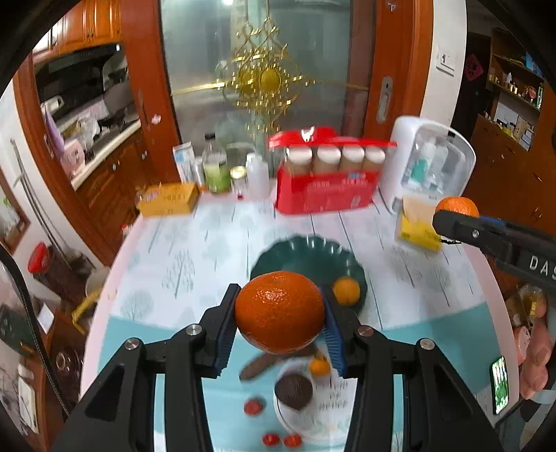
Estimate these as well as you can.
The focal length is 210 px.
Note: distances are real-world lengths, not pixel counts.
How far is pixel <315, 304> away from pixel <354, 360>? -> 3.6cm.
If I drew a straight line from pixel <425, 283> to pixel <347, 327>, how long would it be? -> 49.6cm.
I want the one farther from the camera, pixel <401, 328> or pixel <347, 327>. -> Pixel <401, 328>.
